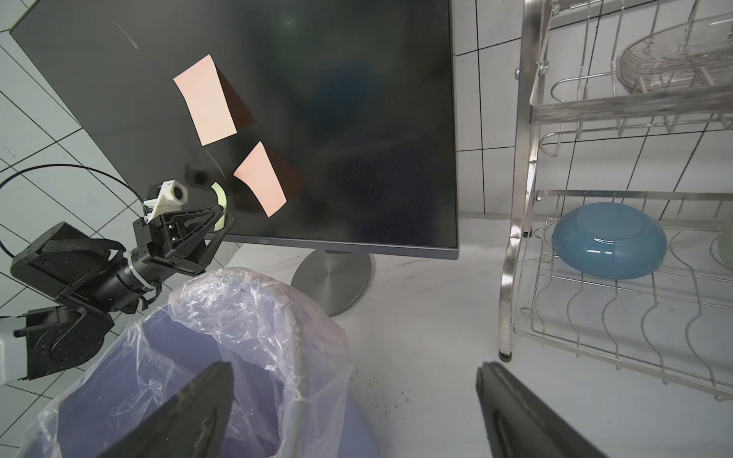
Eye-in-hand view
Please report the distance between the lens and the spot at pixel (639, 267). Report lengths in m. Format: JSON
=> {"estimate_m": 0.323}
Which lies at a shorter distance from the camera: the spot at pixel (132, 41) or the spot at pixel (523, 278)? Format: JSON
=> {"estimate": "spot at pixel (132, 41)"}
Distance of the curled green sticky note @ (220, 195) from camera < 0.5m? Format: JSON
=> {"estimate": true}
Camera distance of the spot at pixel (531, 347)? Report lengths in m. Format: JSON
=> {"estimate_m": 0.365}
